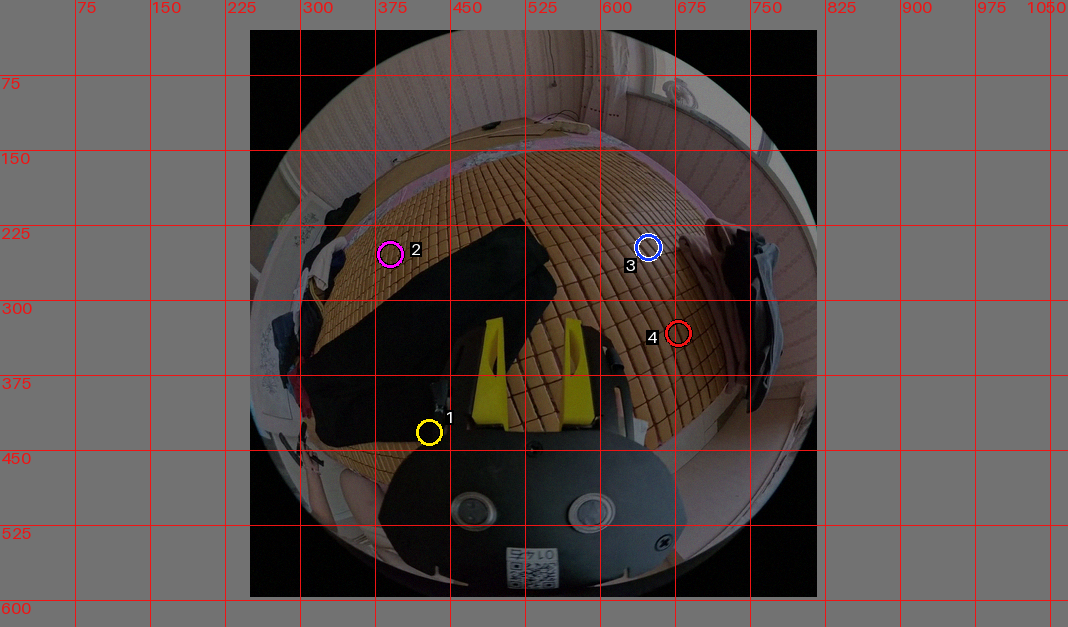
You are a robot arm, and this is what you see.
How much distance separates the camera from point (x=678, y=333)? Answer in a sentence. The depth of point (x=678, y=333) is 18.7 centimeters.
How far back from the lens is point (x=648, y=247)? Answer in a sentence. The distance between the lens and point (x=648, y=247) is 23.1 centimeters.
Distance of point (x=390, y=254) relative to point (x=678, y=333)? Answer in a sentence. In the real scene, point (x=678, y=333) and point (x=390, y=254) are separated by 60.1 centimeters, point to point.
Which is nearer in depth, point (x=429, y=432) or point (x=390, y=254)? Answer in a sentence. Between point (x=429, y=432) and point (x=390, y=254), the lens is nearest to point (x=429, y=432).
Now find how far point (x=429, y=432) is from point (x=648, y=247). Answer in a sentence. Point (x=429, y=432) lies at a distance from point (x=648, y=247) of about 45.5 centimeters.
